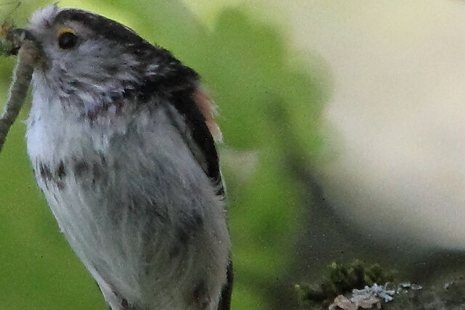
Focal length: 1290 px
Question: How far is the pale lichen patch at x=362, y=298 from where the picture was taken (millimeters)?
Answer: ~226 millimeters

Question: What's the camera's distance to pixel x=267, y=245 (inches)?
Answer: ~11.7 inches

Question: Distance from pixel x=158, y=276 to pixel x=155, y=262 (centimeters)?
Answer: ~0.5 centimeters

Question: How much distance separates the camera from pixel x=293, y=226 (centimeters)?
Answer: ~29.5 centimeters

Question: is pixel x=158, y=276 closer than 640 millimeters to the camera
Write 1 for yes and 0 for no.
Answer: 1

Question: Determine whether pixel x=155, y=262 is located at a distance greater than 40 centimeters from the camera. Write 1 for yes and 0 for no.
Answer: 0

